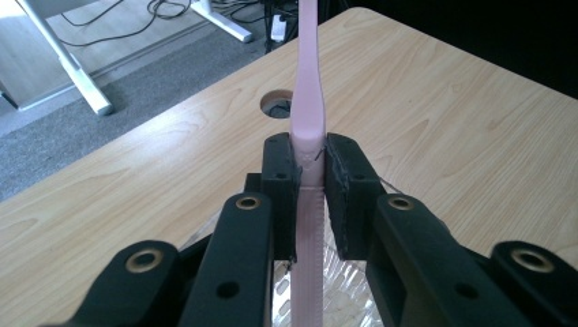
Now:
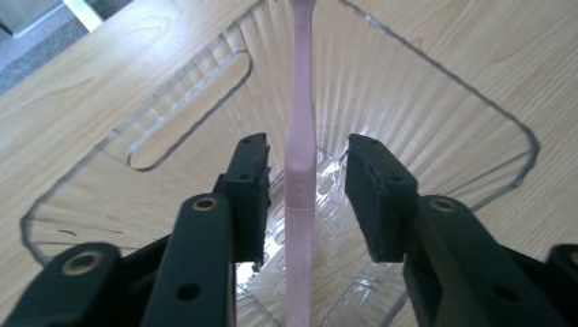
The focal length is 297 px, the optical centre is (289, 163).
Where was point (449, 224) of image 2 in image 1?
on the gripper
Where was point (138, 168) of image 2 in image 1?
hidden
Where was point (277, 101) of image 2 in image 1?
hidden
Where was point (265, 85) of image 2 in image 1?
hidden
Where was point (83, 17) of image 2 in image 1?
[91, 99]
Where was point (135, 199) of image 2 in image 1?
hidden
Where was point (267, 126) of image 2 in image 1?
hidden
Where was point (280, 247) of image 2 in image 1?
[283, 320]
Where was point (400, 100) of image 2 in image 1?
hidden
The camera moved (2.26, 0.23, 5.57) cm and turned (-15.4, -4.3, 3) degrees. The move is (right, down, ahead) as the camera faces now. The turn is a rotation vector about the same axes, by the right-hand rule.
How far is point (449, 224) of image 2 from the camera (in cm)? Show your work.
In image 1: it moves with the camera, so can't triangulate
Depth ≈ 6.8 cm
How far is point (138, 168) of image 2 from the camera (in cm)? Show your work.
In image 1: hidden, so can't triangulate
Depth ≈ 20.7 cm
